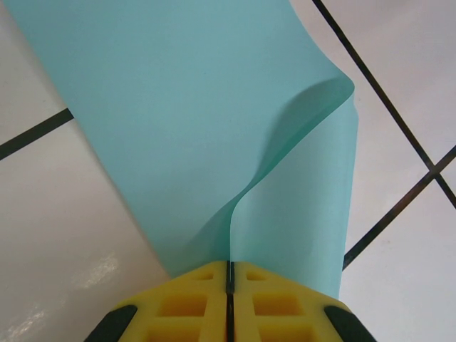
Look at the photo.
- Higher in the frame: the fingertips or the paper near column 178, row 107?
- the paper near column 178, row 107
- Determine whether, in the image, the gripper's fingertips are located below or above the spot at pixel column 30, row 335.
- above
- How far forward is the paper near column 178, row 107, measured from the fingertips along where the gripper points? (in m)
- 0.031 m
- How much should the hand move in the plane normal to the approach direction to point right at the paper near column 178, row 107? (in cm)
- left by 1.9 cm, then up by 4.9 cm
